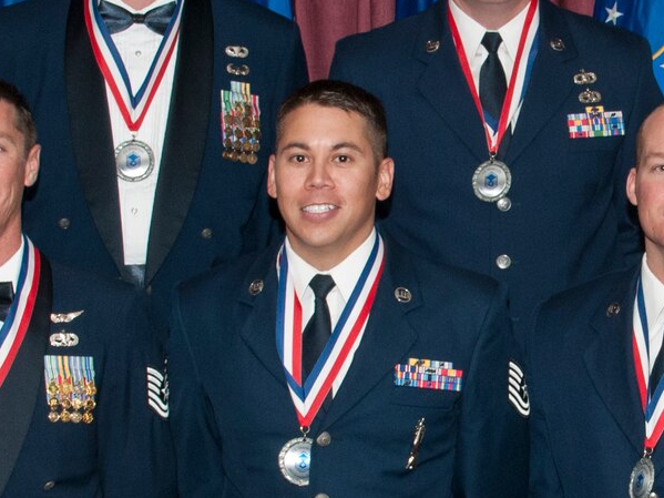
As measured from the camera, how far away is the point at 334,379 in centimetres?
316

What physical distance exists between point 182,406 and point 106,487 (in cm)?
22

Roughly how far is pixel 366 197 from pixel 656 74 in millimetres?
1963

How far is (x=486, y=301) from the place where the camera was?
3256mm

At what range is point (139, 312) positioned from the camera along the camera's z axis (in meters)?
3.43

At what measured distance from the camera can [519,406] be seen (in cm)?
321

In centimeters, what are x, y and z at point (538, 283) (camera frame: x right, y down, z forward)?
(43, 7, 377)

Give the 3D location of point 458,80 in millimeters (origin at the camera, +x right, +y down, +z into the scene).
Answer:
(271, -360, 3859)

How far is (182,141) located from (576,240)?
881 mm

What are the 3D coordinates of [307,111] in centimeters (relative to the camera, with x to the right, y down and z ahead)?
(-4, -25, 330)

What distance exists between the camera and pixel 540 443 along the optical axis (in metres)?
3.14

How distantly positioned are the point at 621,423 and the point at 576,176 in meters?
0.90

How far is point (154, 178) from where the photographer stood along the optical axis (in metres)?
3.96

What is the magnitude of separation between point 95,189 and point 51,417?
0.77 metres

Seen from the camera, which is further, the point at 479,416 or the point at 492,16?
the point at 492,16

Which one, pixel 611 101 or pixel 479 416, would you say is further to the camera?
pixel 611 101

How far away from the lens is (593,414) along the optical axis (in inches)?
121

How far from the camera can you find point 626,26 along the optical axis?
5.24m

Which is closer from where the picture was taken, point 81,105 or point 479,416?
point 479,416

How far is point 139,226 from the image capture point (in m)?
3.95

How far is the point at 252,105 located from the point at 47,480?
3.60ft
